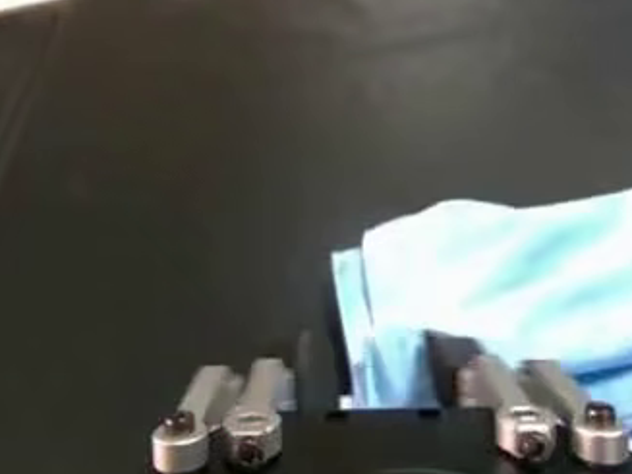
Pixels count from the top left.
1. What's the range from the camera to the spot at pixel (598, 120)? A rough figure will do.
37 cm
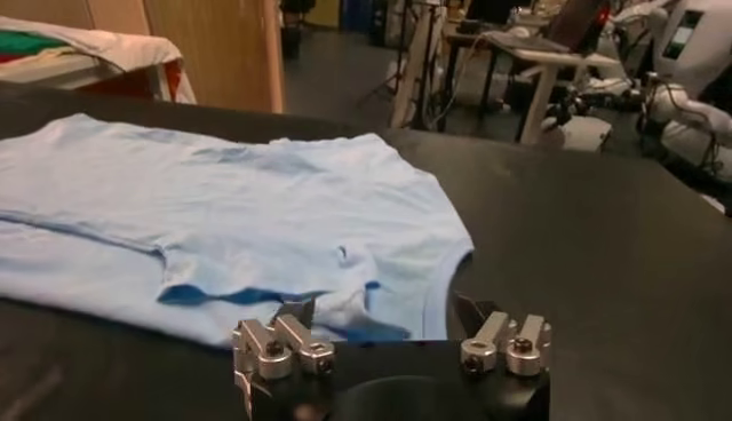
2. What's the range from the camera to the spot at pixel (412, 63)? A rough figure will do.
259 cm
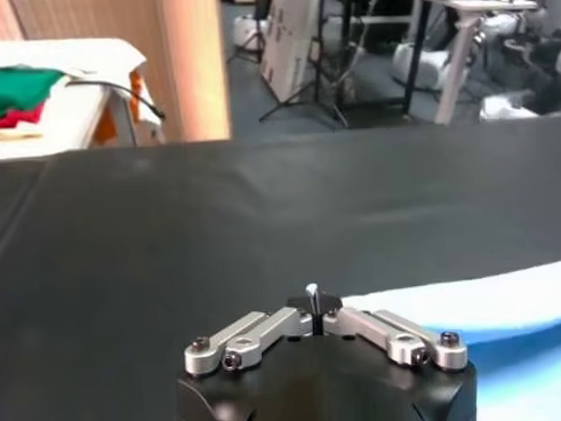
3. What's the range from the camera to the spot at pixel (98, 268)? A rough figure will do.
35 cm
